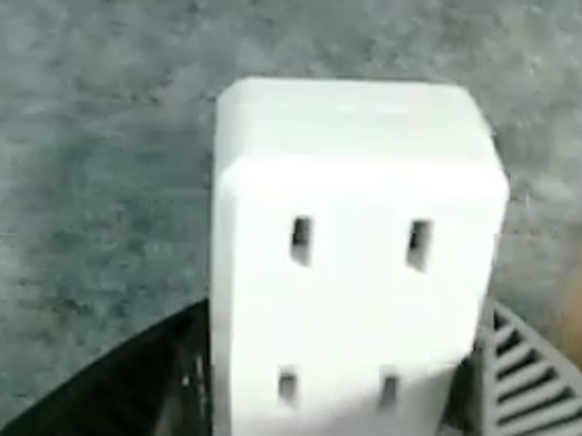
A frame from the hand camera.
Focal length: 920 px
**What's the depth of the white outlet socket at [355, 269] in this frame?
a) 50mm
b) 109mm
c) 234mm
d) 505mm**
b

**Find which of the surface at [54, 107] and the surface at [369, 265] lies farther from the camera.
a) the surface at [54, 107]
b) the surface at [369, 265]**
a

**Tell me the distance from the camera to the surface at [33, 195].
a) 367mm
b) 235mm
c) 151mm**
c

